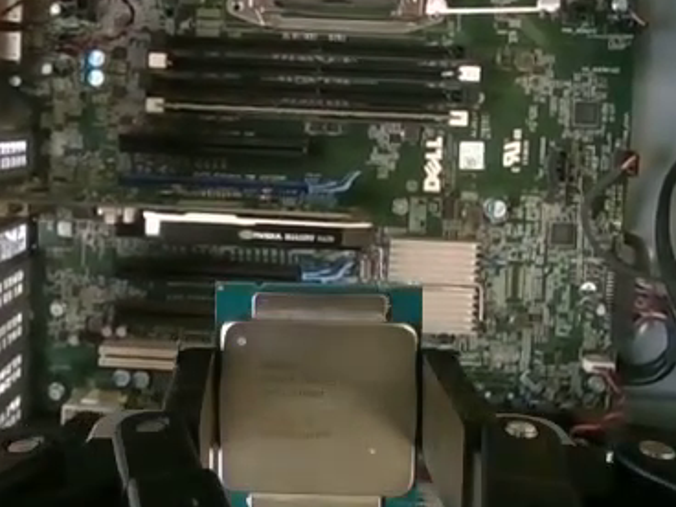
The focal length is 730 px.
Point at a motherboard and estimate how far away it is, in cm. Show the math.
Position in the image: (340, 24)
Opposite edges: (22, 82), (629, 82)
Size in pixels = 629 - 22 = 607 px
True size ≈ 29.1 cm
Depth = focal length × true size / size in pixels = 730 × 29.1 / 607 = 35.0 cm
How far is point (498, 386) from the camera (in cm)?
35.2
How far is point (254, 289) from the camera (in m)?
0.160
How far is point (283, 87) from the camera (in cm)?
34.7
